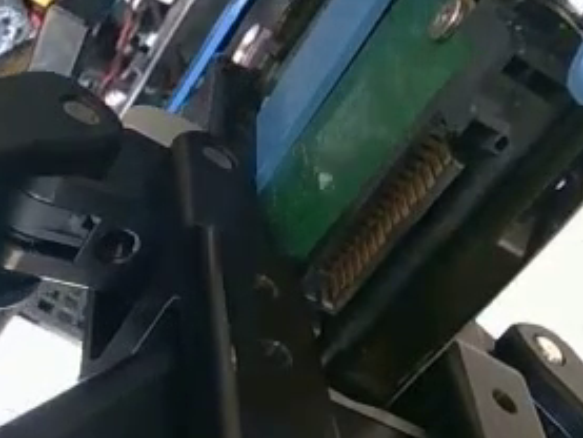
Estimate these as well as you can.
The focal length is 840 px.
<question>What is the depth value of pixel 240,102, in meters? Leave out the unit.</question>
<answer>0.142</answer>
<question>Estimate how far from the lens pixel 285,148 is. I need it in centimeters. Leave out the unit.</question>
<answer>12.3</answer>
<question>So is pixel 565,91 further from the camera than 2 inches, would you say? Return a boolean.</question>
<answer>true</answer>
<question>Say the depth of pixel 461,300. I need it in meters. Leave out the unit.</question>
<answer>0.101</answer>
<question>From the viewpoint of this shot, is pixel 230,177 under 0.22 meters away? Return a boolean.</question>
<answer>true</answer>
